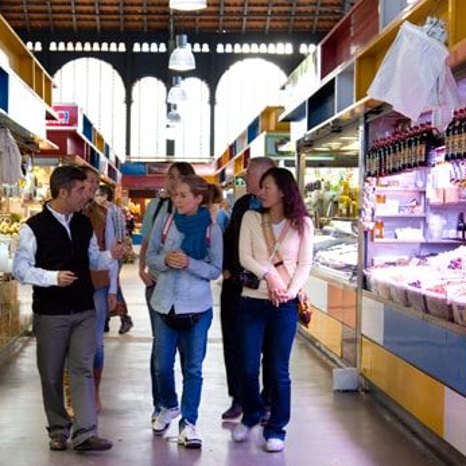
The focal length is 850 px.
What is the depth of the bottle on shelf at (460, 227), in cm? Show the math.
Opposite edges: (461, 212), (461, 239)
True span: about 24.2 cm
Span in pixels = 239 - 212 = 27 px
Depth = focal length * true span / span in pixels = 850 * 24.2 / 27 = 761.9 cm
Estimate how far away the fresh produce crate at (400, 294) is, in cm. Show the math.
Opposite edges: (398, 282), (401, 305)
True span: about 15.3 cm
Span in pixels = sqrt((401 - 398)^2 + (305 - 282)^2) = 23 px
Depth = focal length * true span / span in pixels = 850 * 15.3 / 23 = 565.4 cm
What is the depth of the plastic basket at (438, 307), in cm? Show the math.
Opposite edges: (425, 291), (451, 319)
True span: about 22.3 cm
Span in pixels = sqrt((451 - 425)^2 + (319 - 291)^2) = 38 px
Depth = focal length * true span / span in pixels = 850 * 22.3 / 38 = 498.8 cm
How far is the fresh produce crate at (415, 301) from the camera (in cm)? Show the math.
Opposite edges: (414, 287), (418, 311)
True span: about 15.5 cm
Span in pixels = sqrt((418 - 414)^2 + (311 - 287)^2) = 24 px
Depth = focal length * true span / span in pixels = 850 * 15.5 / 24 = 549.0 cm
